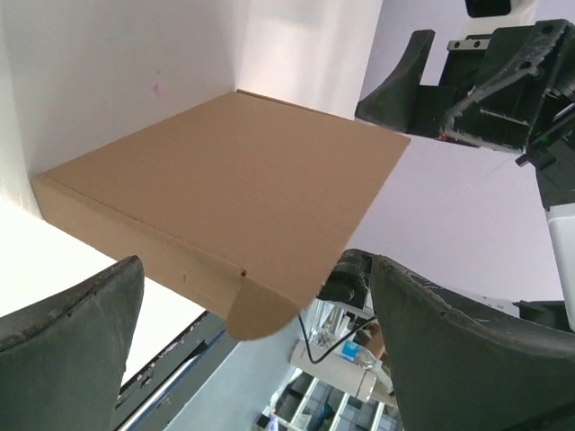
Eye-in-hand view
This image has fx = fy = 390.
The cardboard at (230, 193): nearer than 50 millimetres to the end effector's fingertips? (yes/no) no
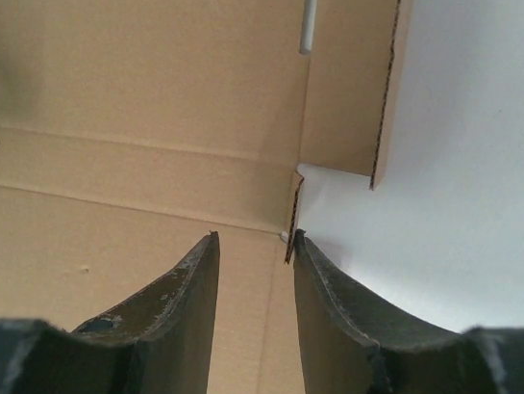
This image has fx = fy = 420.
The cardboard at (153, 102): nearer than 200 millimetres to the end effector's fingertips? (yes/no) yes
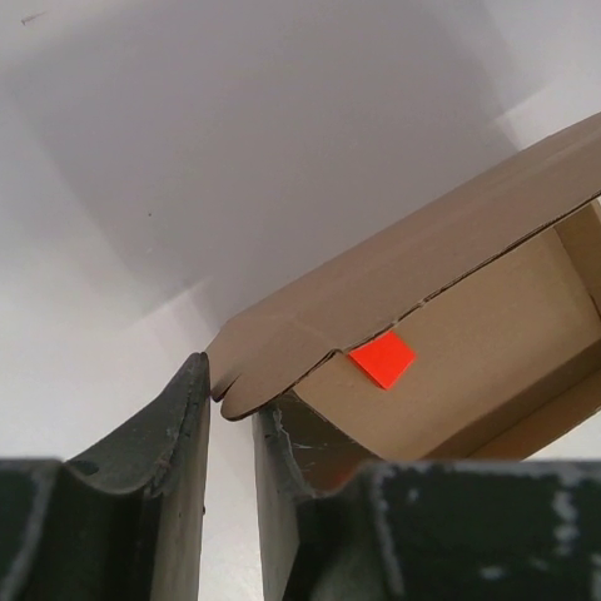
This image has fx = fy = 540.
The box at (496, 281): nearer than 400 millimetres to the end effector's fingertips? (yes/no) yes
